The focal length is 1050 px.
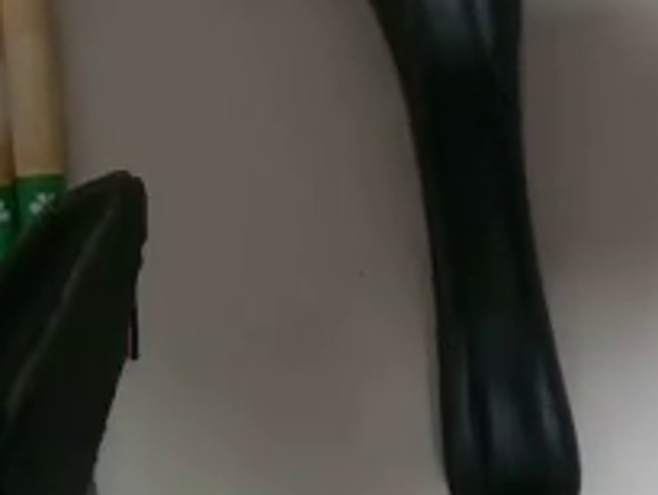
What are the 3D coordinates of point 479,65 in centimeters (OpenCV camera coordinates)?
(2.4, -2.8, 16.3)

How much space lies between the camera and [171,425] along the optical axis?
0.192 m

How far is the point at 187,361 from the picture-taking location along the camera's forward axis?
0.190m

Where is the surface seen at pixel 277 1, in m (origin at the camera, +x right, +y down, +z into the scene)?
(-0.008, -0.042, 0.181)

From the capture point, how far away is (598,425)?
181mm

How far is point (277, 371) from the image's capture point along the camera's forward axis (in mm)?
190

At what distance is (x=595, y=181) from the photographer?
6.88 inches

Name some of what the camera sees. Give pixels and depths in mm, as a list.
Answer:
- chopsticks (11, 46): 183 mm
- spoon (460, 139): 165 mm

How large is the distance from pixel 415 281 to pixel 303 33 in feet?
0.153

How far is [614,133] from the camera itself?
17.4 cm

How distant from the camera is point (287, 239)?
18.6cm

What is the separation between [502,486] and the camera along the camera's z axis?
0.169 m

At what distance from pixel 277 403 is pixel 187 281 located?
0.088 feet

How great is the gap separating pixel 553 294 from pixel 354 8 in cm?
5.9

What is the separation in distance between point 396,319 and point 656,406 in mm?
48
